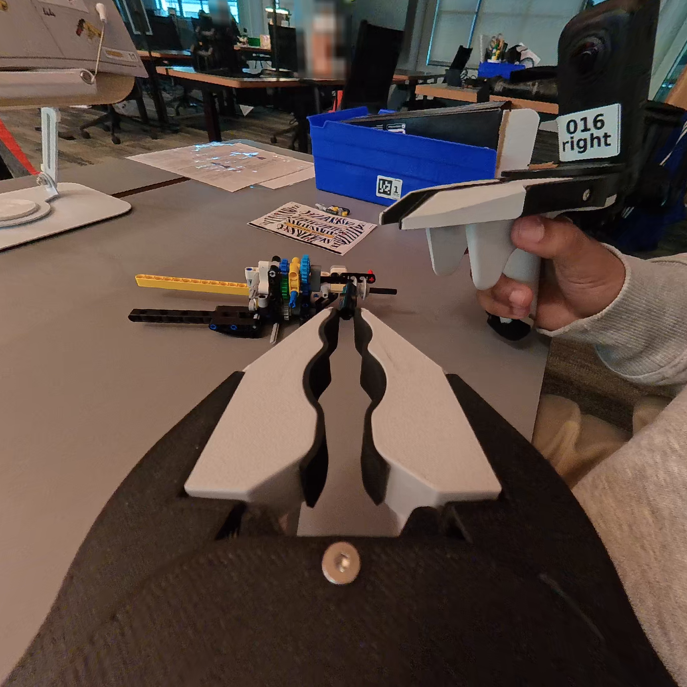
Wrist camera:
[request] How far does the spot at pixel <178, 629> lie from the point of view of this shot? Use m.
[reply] I'd estimate 0.044 metres.
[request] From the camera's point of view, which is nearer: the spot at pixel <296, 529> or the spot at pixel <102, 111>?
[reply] The spot at pixel <296, 529> is closer to the camera.
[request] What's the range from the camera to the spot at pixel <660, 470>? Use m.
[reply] 0.127 metres from the camera.
